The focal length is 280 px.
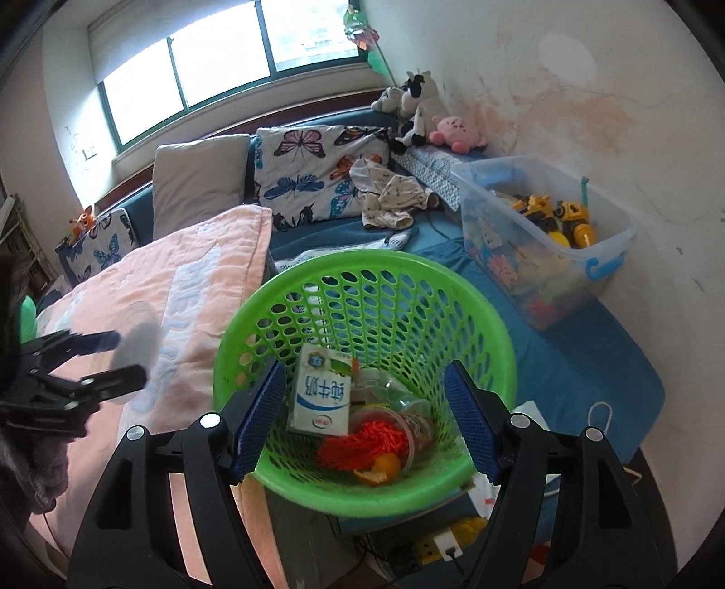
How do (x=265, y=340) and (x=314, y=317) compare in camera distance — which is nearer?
(x=265, y=340)

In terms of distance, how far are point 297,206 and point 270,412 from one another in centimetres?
106.0

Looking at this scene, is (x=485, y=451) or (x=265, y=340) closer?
(x=485, y=451)

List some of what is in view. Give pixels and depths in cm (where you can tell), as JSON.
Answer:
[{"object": "clear toy bin", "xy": [603, 267]}, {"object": "green basket", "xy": [494, 326], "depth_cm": 24.0}, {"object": "milk carton", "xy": [323, 393], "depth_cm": 30.1}]

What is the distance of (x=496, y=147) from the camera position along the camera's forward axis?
0.830 meters

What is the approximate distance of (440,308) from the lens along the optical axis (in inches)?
12.36

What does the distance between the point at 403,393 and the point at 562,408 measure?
33.5cm

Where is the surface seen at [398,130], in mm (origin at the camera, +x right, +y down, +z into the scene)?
(153, -749, 1137)

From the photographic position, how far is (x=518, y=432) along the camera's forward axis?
0.066 m

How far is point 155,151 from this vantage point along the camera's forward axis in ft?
4.517

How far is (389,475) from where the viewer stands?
0.234 meters

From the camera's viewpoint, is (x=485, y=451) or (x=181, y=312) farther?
(x=181, y=312)

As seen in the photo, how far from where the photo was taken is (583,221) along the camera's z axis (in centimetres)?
48.5

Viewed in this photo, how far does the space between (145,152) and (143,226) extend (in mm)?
849

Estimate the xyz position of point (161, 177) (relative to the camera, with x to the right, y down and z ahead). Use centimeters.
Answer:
(-94.5, -53.0, 95.6)

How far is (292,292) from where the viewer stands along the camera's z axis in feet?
1.053

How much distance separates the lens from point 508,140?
0.752m

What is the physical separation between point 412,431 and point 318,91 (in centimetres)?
197.5
